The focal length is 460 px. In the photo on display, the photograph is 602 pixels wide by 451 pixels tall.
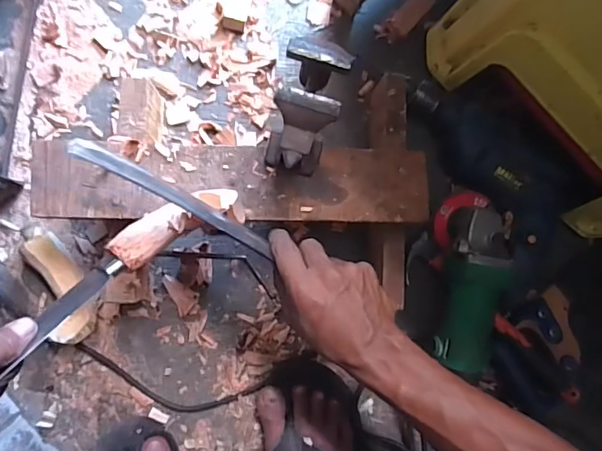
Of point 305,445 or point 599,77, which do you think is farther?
point 305,445

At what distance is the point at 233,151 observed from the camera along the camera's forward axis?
18.97 inches

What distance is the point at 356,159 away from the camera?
0.49 meters

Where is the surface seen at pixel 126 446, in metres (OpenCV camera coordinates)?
(-0.200, 0.254, 0.525)

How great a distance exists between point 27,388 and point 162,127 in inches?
13.73

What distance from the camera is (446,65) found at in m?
0.60

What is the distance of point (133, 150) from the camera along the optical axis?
1.529 ft

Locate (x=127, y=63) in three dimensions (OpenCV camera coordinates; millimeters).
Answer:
(-220, -205, 581)

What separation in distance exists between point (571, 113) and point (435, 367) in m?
0.31

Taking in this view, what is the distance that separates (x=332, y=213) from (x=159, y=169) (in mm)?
185

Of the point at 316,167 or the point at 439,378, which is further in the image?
the point at 316,167

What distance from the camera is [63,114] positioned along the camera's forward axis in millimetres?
567

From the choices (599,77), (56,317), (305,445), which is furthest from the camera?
(305,445)

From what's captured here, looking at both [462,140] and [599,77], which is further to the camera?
[462,140]

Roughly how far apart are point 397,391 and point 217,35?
1.569 feet

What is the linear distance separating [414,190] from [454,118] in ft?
0.46

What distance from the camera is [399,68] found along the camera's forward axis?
62.1 centimetres

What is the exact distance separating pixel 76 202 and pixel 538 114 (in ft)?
1.69

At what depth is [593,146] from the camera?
489 mm

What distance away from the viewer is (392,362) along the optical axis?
38.4cm

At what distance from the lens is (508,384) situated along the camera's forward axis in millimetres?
571

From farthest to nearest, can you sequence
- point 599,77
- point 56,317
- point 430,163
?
1. point 430,163
2. point 599,77
3. point 56,317

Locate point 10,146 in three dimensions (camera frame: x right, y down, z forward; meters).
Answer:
(-0.352, -0.096, 0.555)
